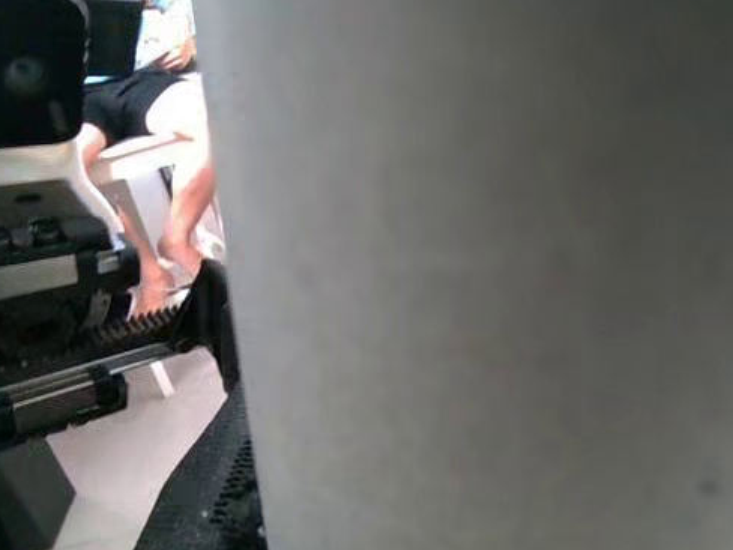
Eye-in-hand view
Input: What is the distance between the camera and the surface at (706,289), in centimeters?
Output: 4.5cm.
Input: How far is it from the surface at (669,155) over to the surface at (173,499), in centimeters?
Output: Somewhere around 5.9cm.
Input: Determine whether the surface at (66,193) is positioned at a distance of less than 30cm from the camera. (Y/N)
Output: Y
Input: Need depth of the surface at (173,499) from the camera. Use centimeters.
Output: Close to 6.7cm.
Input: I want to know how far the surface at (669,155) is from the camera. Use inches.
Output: Estimated at 1.6in.
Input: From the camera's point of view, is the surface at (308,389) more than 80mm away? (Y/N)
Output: N
